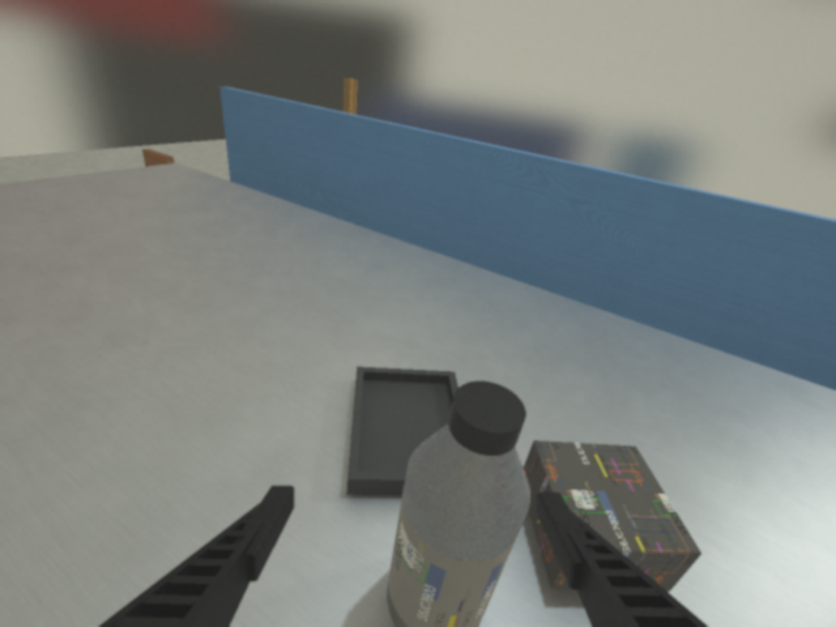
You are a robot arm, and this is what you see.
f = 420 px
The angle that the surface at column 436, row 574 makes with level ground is 90 degrees.
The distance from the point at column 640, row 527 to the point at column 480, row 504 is 150 millimeters.
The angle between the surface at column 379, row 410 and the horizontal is 0 degrees.
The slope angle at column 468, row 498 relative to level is 62 degrees.
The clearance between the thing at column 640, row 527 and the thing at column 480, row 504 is 44 millimeters.
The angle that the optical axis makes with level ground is 31 degrees.
